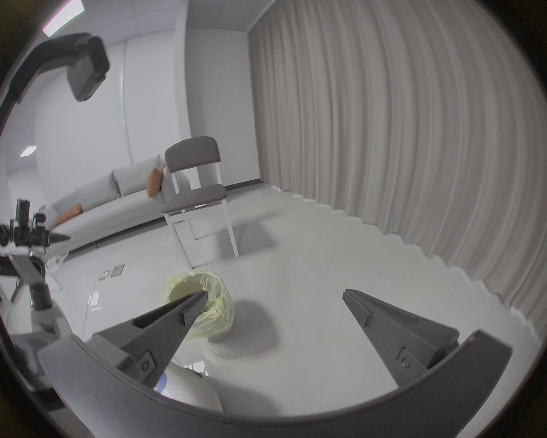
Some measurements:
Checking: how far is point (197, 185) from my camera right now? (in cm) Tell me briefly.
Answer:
Measured from the camera, point (197, 185) is 155.6 cm away.
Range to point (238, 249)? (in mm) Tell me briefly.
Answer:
Along the camera's viewing axis, point (238, 249) is 1043 mm out.
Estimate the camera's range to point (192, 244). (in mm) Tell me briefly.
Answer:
The distance from the camera to point (192, 244) is 1121 mm.
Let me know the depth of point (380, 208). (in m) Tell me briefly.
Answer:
From the lens, point (380, 208) is about 1.009 m away.
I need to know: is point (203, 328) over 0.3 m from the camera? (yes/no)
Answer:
Yes.
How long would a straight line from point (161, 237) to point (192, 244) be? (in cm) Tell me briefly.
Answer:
The distance separating point (161, 237) and point (192, 244) is roughly 46.6 cm.
